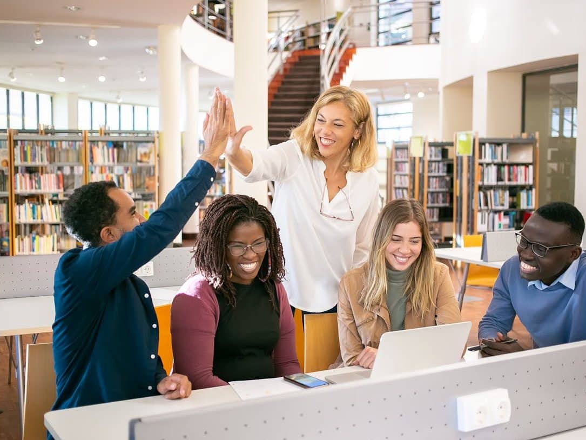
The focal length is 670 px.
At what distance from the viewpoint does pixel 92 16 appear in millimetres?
9568

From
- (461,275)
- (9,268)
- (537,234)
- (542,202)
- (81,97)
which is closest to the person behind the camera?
(537,234)

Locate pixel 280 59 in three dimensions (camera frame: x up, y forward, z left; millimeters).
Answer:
(3546, 14931, 274)

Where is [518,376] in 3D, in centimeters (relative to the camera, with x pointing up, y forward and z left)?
(-38, 162, -55)

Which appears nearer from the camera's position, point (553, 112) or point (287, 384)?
point (287, 384)

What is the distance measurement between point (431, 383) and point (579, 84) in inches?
346

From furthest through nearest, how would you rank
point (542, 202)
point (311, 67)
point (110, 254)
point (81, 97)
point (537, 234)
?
1. point (81, 97)
2. point (311, 67)
3. point (542, 202)
4. point (537, 234)
5. point (110, 254)

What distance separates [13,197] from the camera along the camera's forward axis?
9.16 meters

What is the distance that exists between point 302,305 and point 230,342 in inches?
21.3

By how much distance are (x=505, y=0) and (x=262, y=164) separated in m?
9.30

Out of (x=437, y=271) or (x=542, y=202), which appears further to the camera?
(x=542, y=202)

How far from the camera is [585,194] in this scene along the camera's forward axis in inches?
361

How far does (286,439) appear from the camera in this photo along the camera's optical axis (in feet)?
4.33

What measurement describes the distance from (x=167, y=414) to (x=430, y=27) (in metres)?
17.2

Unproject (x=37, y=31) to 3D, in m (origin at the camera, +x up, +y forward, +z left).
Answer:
(2.81, 10.14, 3.81)

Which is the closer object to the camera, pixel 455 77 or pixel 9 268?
pixel 9 268

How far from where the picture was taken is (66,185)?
367 inches

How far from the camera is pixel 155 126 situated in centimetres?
2313

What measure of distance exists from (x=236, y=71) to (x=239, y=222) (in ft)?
16.3

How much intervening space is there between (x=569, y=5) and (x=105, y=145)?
671 centimetres

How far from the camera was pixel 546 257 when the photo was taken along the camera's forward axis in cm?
225

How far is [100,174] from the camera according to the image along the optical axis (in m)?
9.44

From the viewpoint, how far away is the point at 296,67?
1506cm
